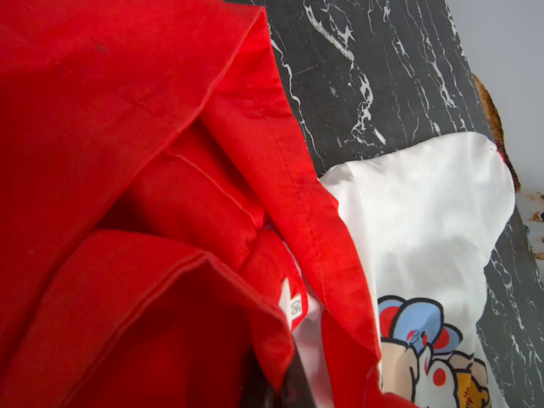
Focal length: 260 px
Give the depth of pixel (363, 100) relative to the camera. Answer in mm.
~239mm.

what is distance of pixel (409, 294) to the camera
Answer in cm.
~20.8cm.

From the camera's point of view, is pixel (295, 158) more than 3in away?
Yes.

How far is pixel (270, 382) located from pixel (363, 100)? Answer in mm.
~232mm.

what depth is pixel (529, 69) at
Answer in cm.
~36.7cm.

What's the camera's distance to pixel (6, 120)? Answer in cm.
~9.4cm.

